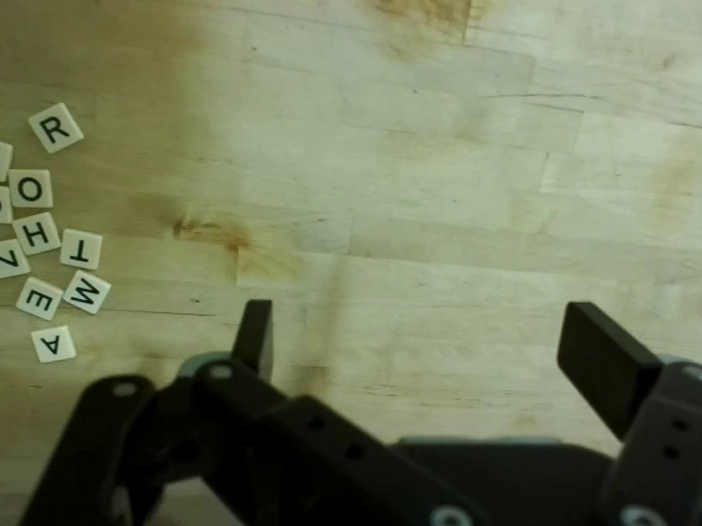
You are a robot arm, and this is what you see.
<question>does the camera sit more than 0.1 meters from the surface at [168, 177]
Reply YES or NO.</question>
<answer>YES</answer>
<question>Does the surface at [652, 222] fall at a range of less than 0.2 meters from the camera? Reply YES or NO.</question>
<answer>NO</answer>
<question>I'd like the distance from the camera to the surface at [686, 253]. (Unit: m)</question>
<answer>0.342 meters</answer>
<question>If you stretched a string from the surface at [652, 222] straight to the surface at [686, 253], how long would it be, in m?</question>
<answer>0.033 meters</answer>
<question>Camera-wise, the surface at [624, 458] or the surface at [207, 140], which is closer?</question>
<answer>the surface at [624, 458]</answer>
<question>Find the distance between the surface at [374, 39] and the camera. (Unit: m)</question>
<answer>0.269 meters</answer>
